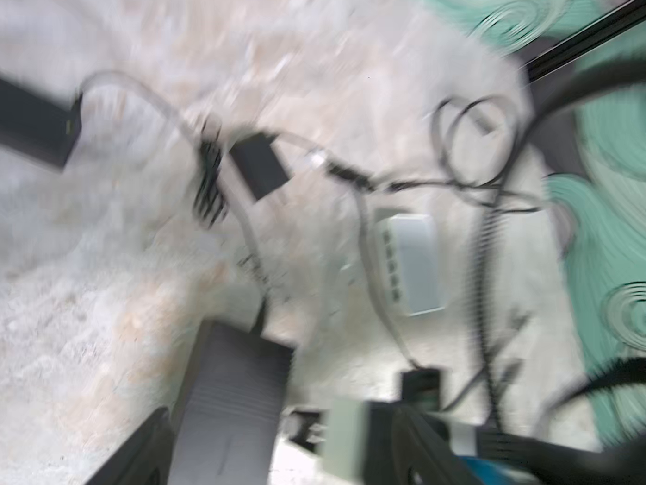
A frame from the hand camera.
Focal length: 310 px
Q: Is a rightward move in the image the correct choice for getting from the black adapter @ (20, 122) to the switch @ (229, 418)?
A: yes
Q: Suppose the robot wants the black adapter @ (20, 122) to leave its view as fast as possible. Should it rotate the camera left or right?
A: right
